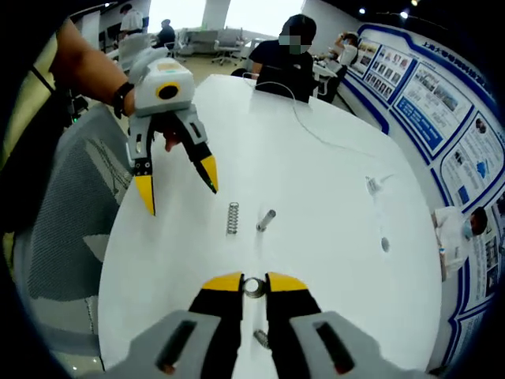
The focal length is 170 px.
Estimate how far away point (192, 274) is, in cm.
21.2
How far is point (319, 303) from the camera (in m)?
0.225
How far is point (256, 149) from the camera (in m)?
0.373
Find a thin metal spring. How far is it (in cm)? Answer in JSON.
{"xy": [232, 224], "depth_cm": 26.4}
